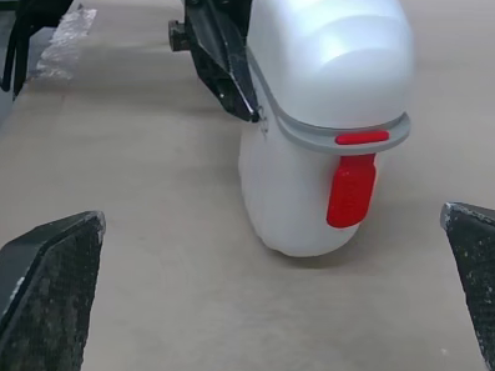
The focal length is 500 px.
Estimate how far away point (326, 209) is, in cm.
17.5
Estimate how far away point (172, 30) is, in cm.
23.7
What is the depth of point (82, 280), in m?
0.09
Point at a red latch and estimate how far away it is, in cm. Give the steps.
Location: (350, 187)
Endpoints: (331, 187), (372, 193)
Apparent span = sqrt((372 - 331)^2 + (193 - 187)^2) = 41 px
Real span: about 1.4 cm
Distance from the camera = focal length * real span / apparent span = 500 * 1.4 / 41 = 17.1 cm
